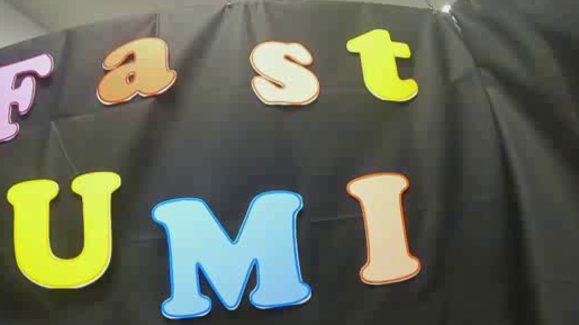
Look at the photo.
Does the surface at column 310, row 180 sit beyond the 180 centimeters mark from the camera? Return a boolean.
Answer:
false
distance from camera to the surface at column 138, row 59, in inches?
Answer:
40.4
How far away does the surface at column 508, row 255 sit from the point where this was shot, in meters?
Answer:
0.899
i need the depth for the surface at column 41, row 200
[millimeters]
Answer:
817
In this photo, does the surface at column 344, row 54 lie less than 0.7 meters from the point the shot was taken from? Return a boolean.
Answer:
false
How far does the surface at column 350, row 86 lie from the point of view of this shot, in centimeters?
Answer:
106.3
